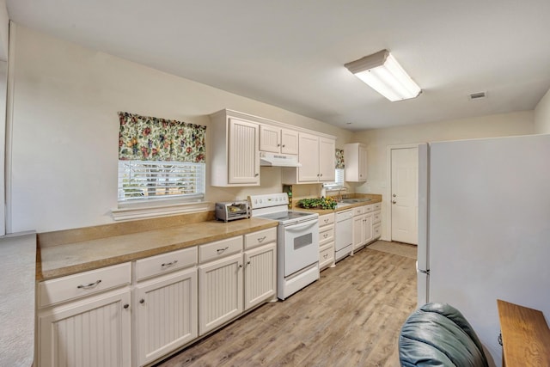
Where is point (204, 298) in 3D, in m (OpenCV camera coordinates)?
(-0.58, 0.96, 2.03)

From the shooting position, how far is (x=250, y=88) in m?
2.86

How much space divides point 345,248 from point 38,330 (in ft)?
12.1

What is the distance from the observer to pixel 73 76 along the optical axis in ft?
6.21

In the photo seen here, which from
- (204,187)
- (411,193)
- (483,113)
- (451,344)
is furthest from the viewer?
(411,193)

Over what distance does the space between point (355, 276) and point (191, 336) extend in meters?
2.32

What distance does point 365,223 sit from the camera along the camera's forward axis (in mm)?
4648

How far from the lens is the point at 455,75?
2451 mm

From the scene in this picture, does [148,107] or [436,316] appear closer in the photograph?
[436,316]

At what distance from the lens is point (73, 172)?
1897 millimetres

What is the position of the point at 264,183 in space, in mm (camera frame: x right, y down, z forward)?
(-151, 0, 3426)

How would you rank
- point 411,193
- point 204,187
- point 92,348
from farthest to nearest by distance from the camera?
1. point 411,193
2. point 204,187
3. point 92,348

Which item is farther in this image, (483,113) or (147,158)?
(483,113)

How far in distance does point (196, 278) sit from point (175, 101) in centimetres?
171

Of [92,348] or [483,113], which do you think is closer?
[92,348]

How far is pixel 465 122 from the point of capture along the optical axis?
426cm

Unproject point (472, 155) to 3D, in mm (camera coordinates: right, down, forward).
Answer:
(1111, -160, 1374)

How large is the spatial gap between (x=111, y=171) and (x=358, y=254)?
392 cm

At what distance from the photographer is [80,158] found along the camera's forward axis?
193 cm

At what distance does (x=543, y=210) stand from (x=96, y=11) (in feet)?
9.05

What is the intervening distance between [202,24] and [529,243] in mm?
2312

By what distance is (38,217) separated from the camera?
5.76 ft

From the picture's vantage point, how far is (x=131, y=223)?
2145 millimetres
